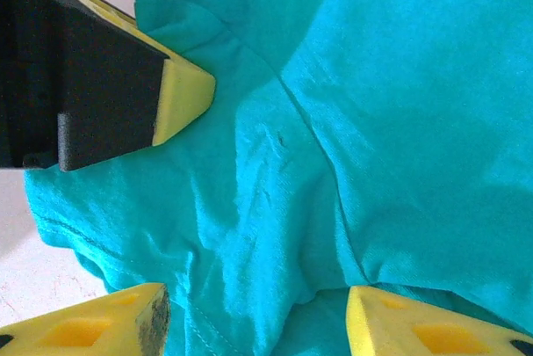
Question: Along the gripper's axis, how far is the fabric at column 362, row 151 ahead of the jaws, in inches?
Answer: 2 in

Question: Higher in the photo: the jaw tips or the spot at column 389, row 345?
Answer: the jaw tips

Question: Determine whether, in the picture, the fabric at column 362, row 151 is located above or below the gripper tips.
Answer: above

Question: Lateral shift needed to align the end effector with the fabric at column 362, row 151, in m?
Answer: 0.04 m to the right

